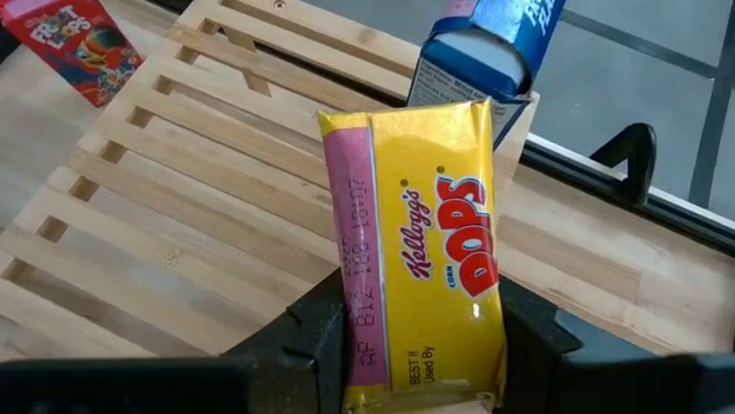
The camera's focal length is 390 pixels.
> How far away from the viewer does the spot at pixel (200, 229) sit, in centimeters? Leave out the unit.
22.4
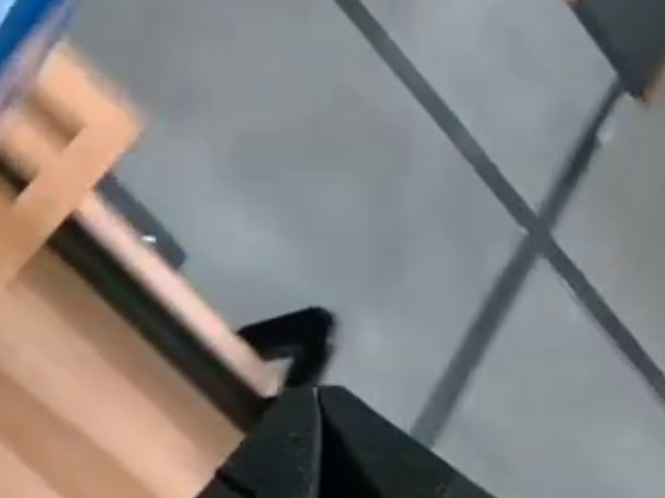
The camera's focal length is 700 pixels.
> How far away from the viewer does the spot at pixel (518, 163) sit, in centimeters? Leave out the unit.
205.4
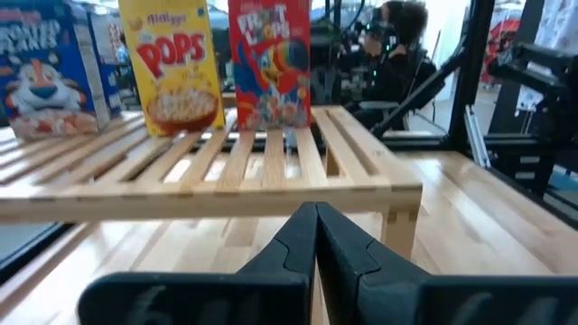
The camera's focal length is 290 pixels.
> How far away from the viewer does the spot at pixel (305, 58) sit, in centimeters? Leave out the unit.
26.7
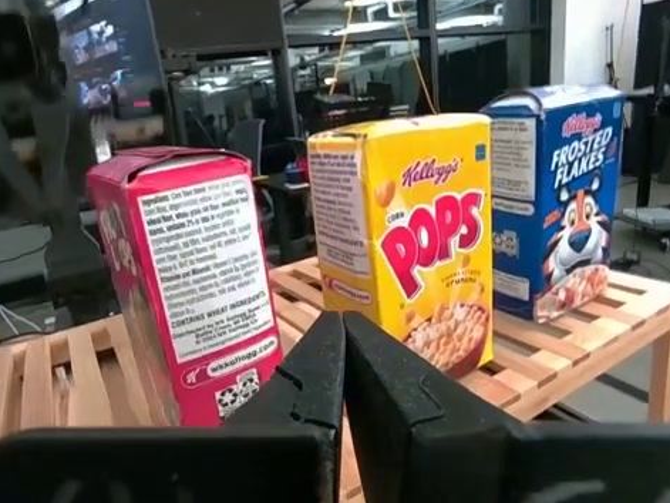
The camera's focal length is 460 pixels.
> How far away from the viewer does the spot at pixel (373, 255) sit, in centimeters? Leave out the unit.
18.4
